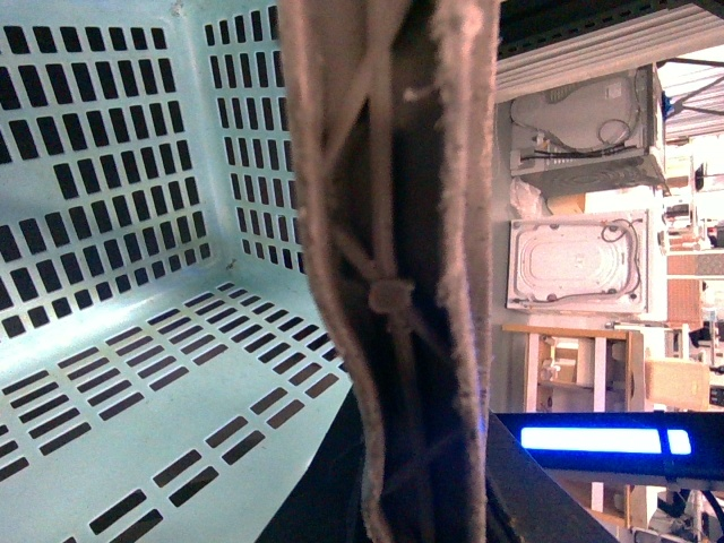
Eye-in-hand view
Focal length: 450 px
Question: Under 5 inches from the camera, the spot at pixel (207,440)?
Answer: no

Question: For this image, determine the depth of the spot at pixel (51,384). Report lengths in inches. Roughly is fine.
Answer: around 11 inches

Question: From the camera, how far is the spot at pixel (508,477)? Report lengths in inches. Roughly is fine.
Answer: around 3 inches

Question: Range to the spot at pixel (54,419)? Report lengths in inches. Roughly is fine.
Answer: around 10 inches

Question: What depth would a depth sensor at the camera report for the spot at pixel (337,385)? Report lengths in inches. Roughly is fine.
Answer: around 11 inches

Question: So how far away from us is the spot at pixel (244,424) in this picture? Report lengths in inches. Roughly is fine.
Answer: around 10 inches

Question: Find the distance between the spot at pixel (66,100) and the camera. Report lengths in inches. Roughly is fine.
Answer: around 10 inches

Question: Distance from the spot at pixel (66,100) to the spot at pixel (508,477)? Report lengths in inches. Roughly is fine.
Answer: around 12 inches

